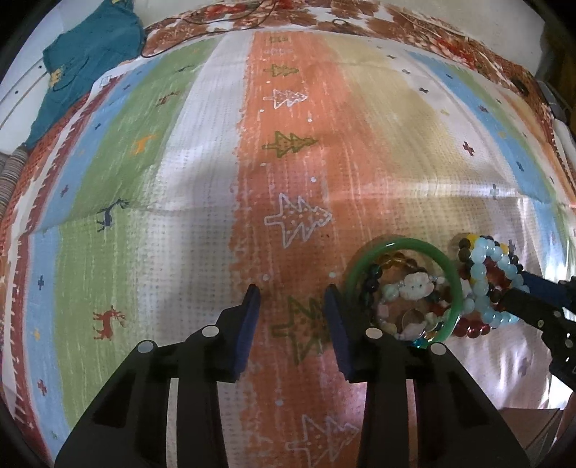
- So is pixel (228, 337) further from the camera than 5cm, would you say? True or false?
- true
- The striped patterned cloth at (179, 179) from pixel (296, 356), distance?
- 14.1cm
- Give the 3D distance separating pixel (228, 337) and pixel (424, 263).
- 12.5cm
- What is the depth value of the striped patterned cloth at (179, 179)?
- 14.5cm
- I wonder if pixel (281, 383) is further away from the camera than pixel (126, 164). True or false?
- false
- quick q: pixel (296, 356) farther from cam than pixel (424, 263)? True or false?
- false
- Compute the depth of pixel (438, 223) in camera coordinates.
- 13.6cm
